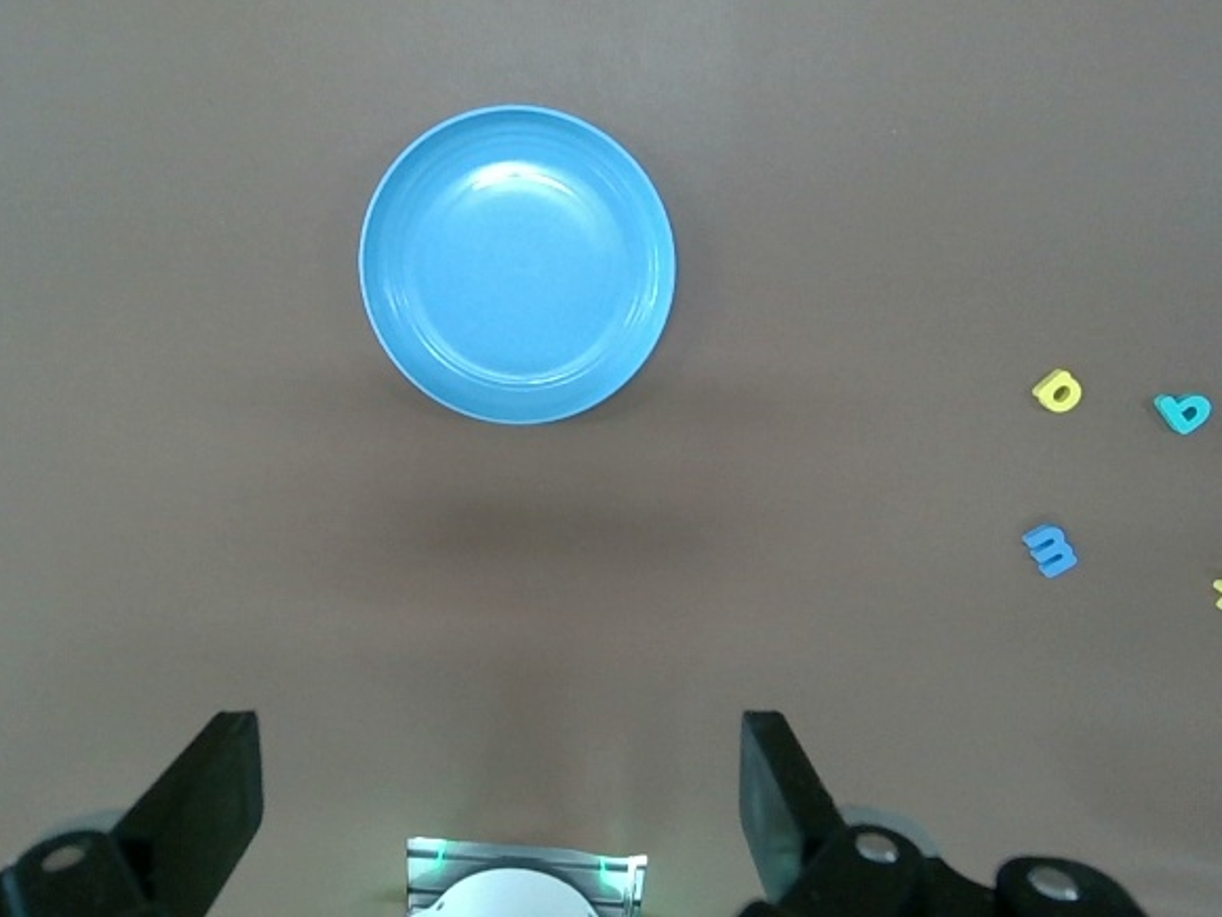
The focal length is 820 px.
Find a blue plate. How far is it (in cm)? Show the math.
Location: (517, 241)
Edges: (517, 106), (517, 422)
Size in the image = 422 - 106 = 316 px
Actual size ~ 19.5 cm
Distance from the camera = focal length * actual size / size in the image = 820 * 19.5 / 316 = 50.6 cm
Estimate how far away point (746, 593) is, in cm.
58.9
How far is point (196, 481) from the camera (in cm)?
57.8
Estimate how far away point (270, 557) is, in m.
0.59
